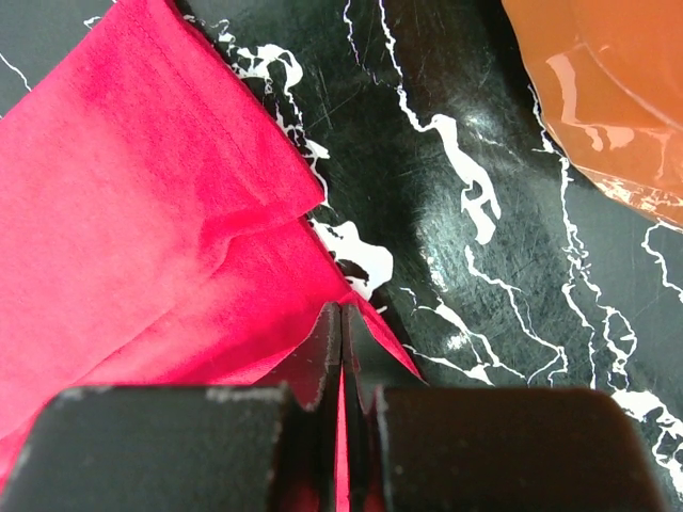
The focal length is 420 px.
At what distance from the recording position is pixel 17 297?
18.1cm

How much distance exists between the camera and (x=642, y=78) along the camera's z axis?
8.5 centimetres

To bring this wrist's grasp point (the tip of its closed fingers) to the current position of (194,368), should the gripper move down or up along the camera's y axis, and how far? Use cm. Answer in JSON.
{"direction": "down", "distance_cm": 2.8}

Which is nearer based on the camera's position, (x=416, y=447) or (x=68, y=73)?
(x=416, y=447)

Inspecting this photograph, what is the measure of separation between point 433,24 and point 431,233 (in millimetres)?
73

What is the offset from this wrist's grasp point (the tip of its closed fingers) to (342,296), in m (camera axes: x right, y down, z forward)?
(0.000, -0.005, 0.024)

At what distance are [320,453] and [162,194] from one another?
0.136 m

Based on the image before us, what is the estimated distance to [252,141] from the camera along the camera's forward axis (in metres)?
0.152

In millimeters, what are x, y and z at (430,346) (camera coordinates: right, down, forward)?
(37, 37, 181)

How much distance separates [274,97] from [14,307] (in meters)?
0.149

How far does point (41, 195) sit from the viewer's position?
0.164 m

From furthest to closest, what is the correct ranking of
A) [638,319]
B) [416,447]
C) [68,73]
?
[638,319] > [68,73] > [416,447]

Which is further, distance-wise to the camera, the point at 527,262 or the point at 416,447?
the point at 527,262

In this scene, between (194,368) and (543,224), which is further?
(194,368)

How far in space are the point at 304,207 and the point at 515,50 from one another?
0.302 ft

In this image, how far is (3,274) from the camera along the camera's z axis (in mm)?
177

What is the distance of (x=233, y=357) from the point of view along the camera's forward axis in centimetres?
18.0

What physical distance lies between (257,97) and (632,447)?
15.0cm

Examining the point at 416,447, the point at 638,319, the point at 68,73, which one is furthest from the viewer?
the point at 638,319

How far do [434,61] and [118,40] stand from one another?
0.360ft

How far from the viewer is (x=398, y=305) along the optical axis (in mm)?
176

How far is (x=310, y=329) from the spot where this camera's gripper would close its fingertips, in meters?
0.032

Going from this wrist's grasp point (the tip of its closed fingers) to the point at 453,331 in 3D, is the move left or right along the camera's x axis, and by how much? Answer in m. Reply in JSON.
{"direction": "right", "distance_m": 0.048}

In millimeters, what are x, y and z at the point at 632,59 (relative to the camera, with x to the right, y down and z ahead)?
(58, -41, 84)

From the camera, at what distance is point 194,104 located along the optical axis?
5.87 inches

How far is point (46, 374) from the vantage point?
190mm

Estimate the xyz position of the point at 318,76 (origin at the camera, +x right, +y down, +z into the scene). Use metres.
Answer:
(-0.010, -0.065, 0.147)
